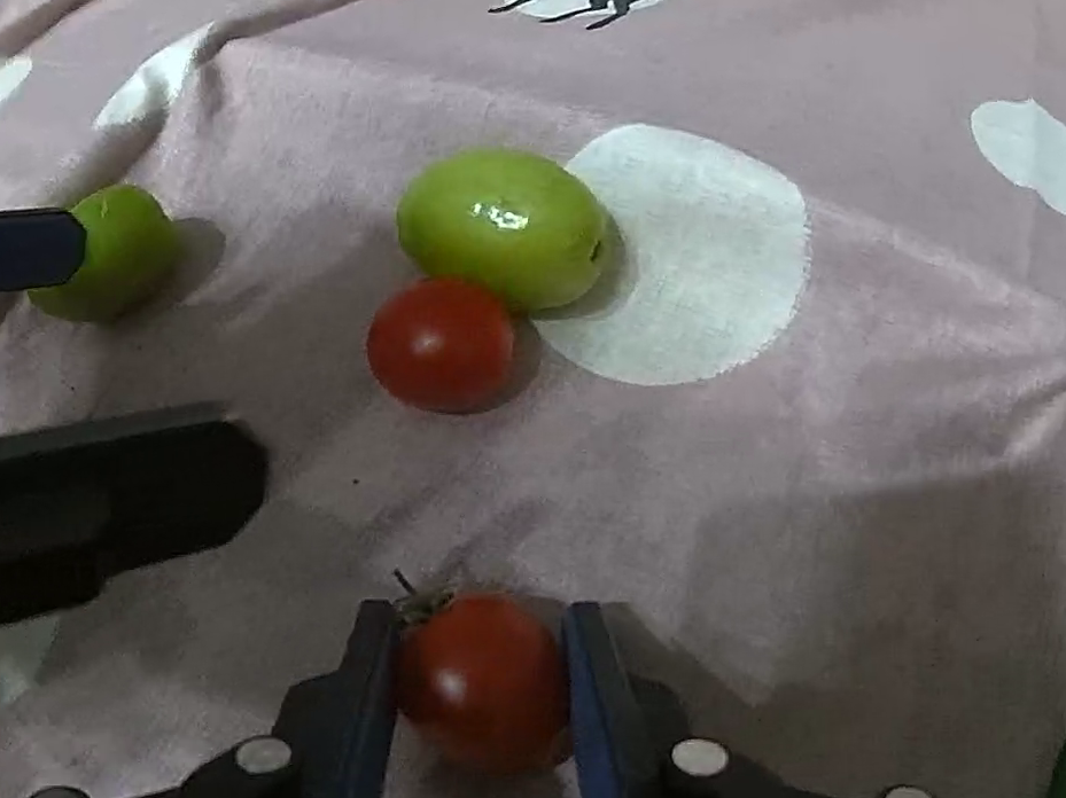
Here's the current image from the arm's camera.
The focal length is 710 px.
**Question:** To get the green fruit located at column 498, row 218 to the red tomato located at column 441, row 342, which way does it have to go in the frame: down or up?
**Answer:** down

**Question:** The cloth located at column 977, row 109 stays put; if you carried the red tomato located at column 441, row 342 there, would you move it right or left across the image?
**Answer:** right

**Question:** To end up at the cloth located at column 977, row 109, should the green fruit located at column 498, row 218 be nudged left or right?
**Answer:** right

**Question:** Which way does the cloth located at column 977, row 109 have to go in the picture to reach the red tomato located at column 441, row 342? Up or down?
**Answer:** down

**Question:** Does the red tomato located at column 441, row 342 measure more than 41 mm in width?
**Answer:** no

